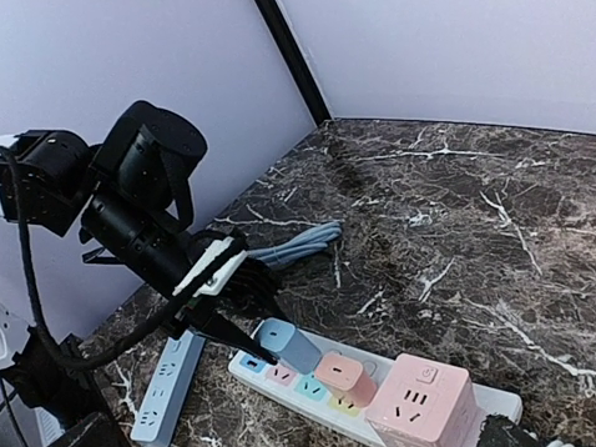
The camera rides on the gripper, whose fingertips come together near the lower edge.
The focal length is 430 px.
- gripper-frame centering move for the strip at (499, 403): 158 mm right and 164 mm down
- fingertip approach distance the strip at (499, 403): 144 mm
